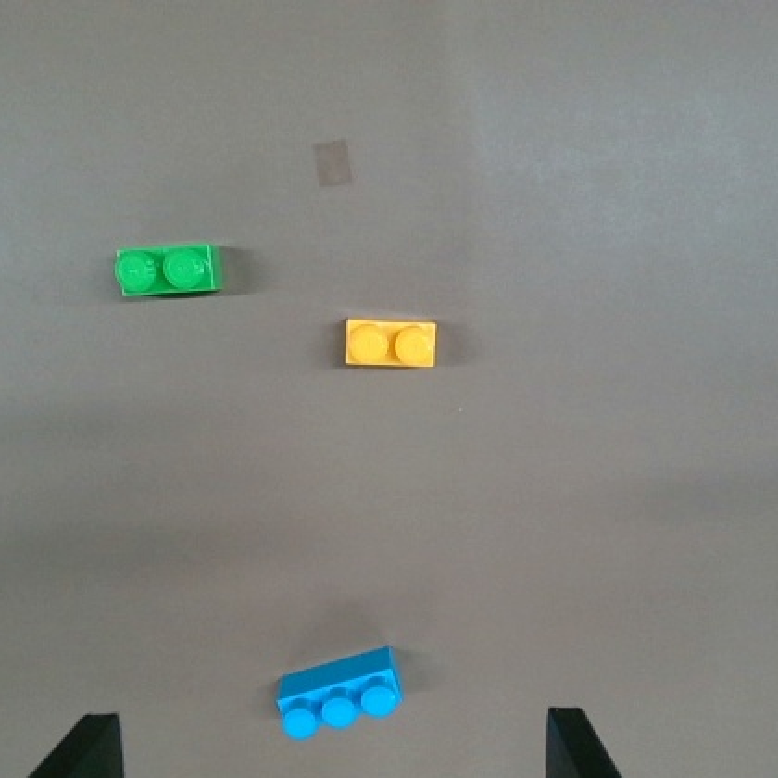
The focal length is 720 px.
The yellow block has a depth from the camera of 49.5 cm.
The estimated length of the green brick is 6.9 cm.
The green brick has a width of 3.3 cm.
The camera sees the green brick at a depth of 47.4 cm.
